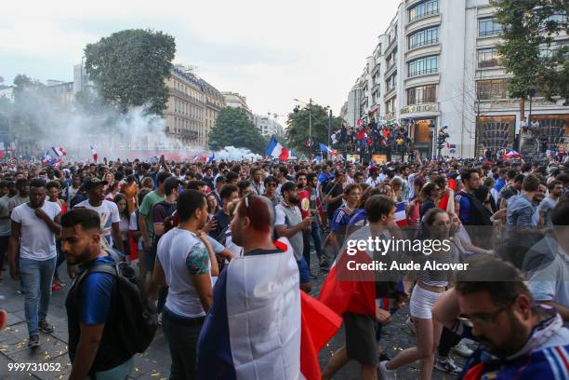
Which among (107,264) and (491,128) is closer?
(107,264)

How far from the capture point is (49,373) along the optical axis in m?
4.07

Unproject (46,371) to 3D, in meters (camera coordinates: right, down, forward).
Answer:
(-2.41, 1.83, 4.12)

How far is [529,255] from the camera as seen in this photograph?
2.67 meters

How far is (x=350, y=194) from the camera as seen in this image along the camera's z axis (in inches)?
237

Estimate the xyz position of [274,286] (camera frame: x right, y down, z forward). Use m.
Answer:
(-0.05, 0.48, 2.05)

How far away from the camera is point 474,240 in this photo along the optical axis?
5191 mm

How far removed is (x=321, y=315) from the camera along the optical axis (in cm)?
257

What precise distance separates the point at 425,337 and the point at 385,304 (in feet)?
1.46

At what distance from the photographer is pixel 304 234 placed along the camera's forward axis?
6.76 metres

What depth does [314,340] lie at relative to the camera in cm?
255

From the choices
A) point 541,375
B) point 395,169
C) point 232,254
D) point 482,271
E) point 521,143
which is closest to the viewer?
point 541,375

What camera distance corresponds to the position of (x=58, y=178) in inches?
425

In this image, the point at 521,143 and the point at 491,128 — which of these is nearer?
the point at 521,143

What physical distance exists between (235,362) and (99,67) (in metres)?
48.1

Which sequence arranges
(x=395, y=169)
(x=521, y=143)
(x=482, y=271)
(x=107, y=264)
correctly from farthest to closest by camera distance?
(x=521, y=143)
(x=395, y=169)
(x=107, y=264)
(x=482, y=271)

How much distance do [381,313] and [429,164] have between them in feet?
51.1

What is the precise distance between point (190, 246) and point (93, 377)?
0.93 m

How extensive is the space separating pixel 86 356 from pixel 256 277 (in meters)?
1.04

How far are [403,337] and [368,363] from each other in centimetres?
192

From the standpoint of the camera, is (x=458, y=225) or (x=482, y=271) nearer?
(x=482, y=271)

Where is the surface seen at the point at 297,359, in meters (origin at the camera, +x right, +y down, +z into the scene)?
(0.07, 0.90, 2.17)

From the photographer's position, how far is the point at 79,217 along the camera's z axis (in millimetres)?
2385
